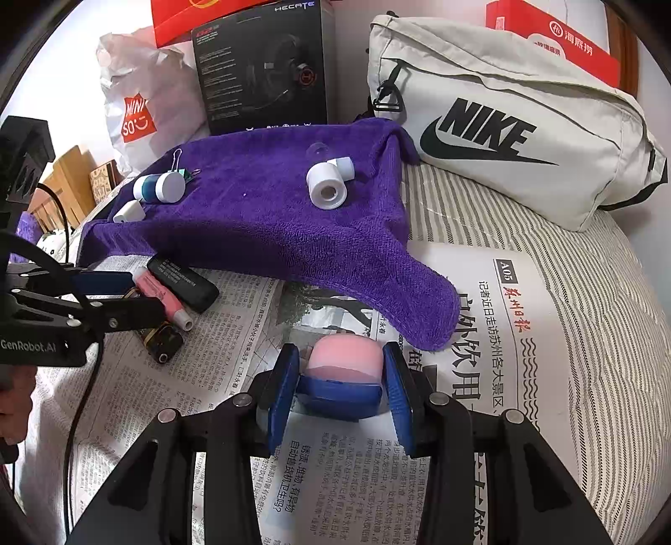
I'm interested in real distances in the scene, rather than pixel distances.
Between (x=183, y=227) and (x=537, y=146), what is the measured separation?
299mm

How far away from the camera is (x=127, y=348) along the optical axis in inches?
5.07

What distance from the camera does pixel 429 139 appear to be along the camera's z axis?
0.761ft

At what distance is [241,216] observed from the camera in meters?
0.205

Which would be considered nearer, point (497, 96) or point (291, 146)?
point (497, 96)

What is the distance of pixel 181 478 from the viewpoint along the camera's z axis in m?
0.046

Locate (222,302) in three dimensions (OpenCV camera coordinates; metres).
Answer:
(-0.076, 0.011, 0.153)

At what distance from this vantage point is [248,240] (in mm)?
144

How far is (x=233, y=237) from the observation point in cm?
14.4

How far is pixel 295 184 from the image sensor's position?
23.2 cm

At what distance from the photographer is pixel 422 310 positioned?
119 millimetres

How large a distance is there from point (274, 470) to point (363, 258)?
11.0 cm

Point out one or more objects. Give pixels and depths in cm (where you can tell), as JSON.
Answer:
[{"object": "newspaper", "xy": [482, 335], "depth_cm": 12.5}, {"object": "Miniso bag", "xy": [139, 109]}, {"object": "pink-capped blue container", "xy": [344, 360], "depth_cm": 10.5}, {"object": "black headset box", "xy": [263, 67]}, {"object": "Nike bag", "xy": [503, 125], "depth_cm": 16.9}]

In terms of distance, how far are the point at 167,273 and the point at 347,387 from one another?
14.9 cm

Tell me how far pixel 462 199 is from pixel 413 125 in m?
0.098

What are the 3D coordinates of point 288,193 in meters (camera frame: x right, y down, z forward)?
(-0.048, -0.085, 0.223)

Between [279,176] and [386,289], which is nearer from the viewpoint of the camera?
[386,289]

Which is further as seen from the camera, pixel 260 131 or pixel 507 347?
pixel 260 131
